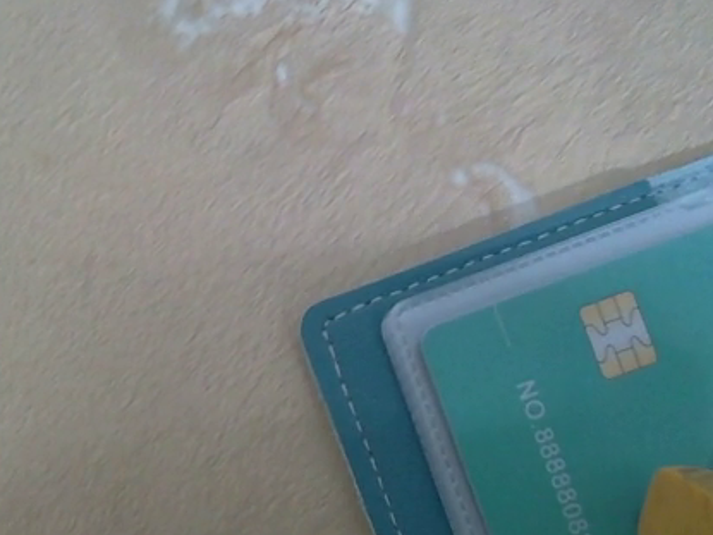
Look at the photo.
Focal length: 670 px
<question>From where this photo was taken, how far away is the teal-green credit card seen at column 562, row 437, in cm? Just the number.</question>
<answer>9.9</answer>
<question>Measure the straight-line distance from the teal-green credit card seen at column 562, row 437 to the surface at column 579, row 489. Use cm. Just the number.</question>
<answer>0.8</answer>
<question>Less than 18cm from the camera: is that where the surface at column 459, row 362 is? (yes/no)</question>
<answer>yes</answer>
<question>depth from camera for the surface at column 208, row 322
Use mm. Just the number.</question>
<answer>107</answer>
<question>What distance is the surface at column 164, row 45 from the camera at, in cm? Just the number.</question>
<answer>10.9</answer>
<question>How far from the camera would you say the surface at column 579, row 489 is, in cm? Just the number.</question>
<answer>9.9</answer>
